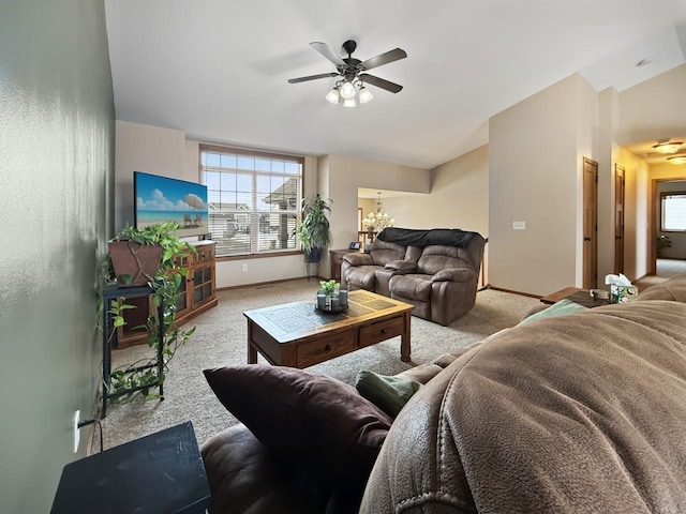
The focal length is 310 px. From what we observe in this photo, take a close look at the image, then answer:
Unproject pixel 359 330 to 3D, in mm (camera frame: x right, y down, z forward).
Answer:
(125, 551, 2318)

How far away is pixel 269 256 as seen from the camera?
228 inches

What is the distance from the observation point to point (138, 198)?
348cm

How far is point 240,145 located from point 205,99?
1518 mm

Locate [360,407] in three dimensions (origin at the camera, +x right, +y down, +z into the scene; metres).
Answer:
(0.04, 0.37, 0.76)

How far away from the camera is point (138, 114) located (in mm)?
3859

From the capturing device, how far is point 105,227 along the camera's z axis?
2.82 metres

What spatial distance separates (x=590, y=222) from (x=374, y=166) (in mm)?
3924

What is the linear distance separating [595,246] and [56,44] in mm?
6413

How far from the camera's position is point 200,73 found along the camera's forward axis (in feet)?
10.5

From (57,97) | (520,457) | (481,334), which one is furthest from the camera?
(481,334)

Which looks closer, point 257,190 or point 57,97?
point 57,97

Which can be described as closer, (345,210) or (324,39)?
(324,39)

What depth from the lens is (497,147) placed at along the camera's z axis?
5078 millimetres

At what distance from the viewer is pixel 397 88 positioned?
3.09 metres

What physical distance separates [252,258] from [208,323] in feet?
7.00

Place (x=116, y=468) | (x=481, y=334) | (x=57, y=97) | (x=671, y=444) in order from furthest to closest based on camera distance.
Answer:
1. (x=481, y=334)
2. (x=57, y=97)
3. (x=116, y=468)
4. (x=671, y=444)

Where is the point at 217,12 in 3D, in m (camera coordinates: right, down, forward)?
(-1.02, -1.97, 2.49)

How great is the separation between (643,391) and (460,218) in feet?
24.1

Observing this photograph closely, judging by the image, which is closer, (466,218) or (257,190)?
(257,190)

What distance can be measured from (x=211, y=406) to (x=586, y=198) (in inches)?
216

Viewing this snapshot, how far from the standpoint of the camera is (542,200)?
15.1ft

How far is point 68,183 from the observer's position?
114cm
